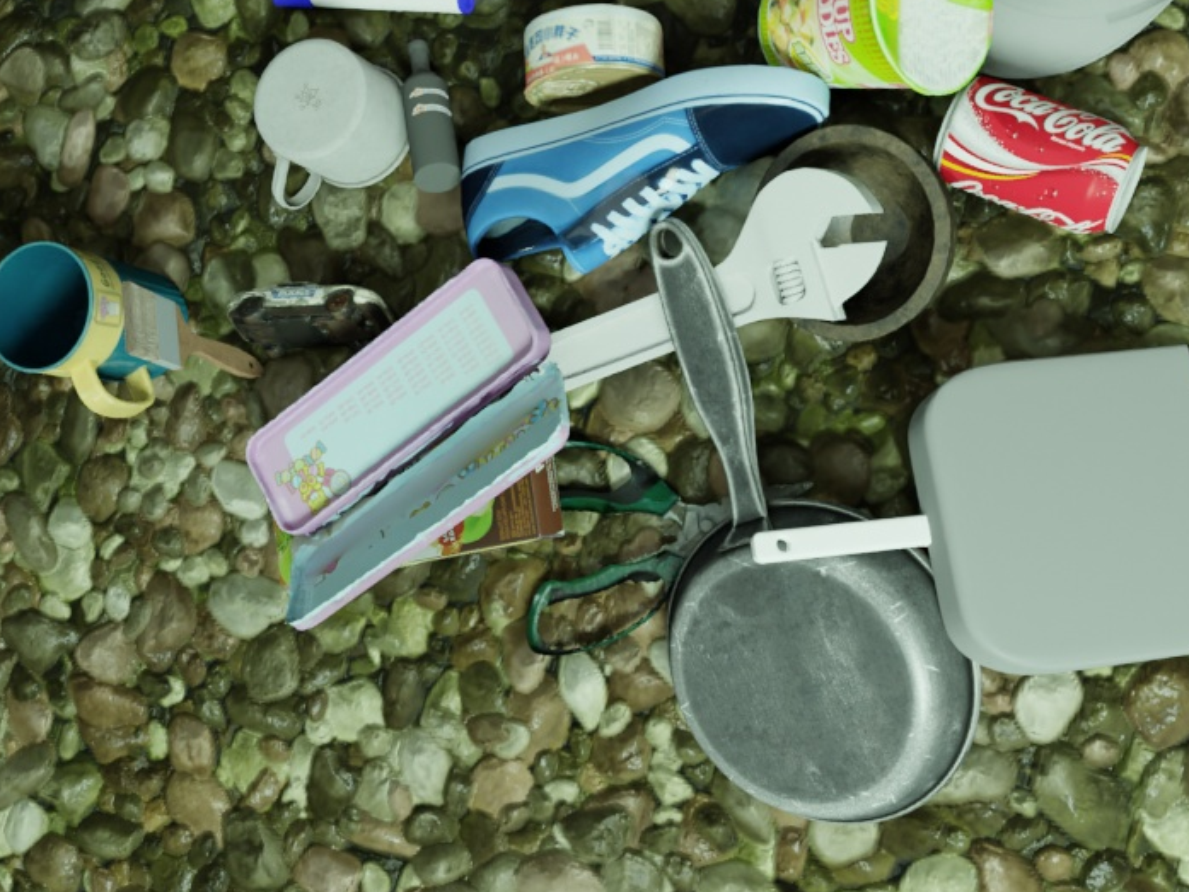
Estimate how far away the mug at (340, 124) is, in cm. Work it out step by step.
Edges: (303, 39), (303, 206)
Physical size ≈ 10.8 cm
Size in pixels = 206 − 39 = 167 px
Focal length ≈ 1570 px
Distance = focal length × physical size ÷ size in pixels = 1570 × 10.8 ÷ 167 = 101.5 cm
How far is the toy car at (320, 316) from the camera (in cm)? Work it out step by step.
Edges: (233, 326), (389, 307)
Physical size ≈ 10.1 cm
Size in pixels = √((389 − 233)² + (326 − 307)²) = 157 px
Distance = focal length × physical size ÷ size in pixels = 1570 × 10.1 ÷ 157 = 101.0 cm
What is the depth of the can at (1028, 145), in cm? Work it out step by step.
Edges: (942, 121), (1134, 194)
Physical size ≈ 11.4 cm
Size in pixels = √((1134 − 942)² + (194 − 121)²) = 205 px
Distance = focal length × physical size ÷ size in pixels = 1570 × 11.4 ÷ 205 = 87.3 cm
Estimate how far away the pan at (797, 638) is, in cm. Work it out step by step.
Edges: (652, 227), (877, 822)
Physical size ≈ 35.4 cm
Size in pixels = √((877 − 652)² + (822 − 227)²) = 636 px
Distance = focal length × physical size ÷ size in pixels = 1570 × 35.4 ÷ 636 = 87.4 cm
